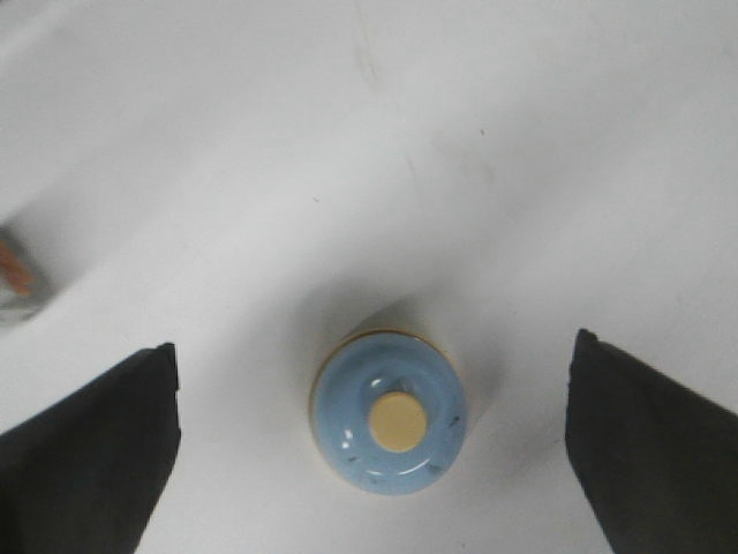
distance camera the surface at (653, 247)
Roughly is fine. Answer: 25 cm
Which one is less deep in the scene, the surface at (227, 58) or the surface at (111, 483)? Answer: The surface at (111, 483)
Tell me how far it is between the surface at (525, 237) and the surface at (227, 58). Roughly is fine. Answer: 15 cm
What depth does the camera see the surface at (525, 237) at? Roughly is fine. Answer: 25 cm
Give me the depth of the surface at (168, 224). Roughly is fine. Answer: 24 cm
